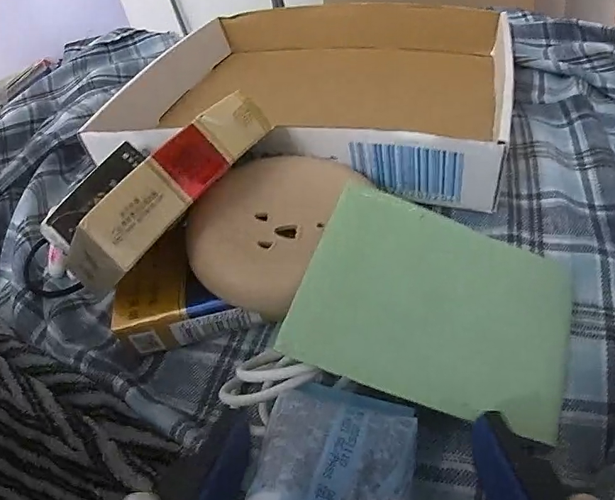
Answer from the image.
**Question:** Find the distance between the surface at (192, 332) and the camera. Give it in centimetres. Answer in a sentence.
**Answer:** The camera is separated from the surface at (192, 332) by 16.6 centimetres.

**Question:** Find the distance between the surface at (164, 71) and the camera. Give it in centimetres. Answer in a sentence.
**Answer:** The camera is separated from the surface at (164, 71) by 30.1 centimetres.

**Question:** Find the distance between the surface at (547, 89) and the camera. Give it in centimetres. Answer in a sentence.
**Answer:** The camera is separated from the surface at (547, 89) by 25.4 centimetres.

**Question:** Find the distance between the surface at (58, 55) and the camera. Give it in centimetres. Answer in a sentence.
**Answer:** The camera is separated from the surface at (58, 55) by 256.3 centimetres.

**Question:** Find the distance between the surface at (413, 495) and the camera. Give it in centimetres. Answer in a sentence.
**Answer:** The camera is separated from the surface at (413, 495) by 11.5 centimetres.

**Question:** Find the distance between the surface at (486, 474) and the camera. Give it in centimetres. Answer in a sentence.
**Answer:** The camera is separated from the surface at (486, 474) by 8.9 centimetres.

